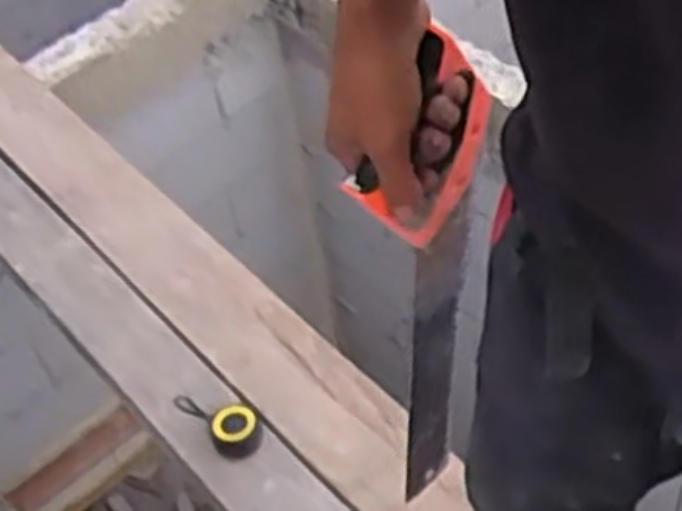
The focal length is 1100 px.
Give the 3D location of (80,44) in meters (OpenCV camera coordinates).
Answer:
(-0.569, -0.457, 2.366)

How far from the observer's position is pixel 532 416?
780 millimetres

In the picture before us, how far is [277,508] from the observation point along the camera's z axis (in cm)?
148.5

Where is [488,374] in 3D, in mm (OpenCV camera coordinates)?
(111, 91, 839)

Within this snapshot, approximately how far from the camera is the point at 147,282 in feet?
5.90

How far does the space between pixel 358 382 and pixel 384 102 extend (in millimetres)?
969

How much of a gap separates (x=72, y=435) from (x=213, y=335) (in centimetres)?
137.7

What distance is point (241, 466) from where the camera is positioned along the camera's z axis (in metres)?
1.50

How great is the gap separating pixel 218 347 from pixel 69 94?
36.46 inches

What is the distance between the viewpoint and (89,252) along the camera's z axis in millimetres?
1824

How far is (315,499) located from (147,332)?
389mm

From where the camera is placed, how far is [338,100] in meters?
0.66

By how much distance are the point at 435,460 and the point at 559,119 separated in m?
0.72

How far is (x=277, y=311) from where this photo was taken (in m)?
1.65

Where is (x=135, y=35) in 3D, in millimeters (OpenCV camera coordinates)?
(-456, -483, 2401)

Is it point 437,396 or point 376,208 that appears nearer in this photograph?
point 376,208

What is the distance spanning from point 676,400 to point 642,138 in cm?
25.2

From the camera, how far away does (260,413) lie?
1.54 meters

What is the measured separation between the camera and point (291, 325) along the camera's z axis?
1636 mm
